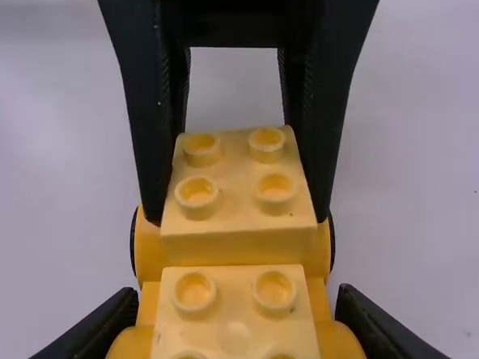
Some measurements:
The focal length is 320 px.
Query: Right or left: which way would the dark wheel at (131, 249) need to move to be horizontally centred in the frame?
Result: right
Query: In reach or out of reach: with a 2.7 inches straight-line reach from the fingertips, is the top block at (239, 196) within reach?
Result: yes
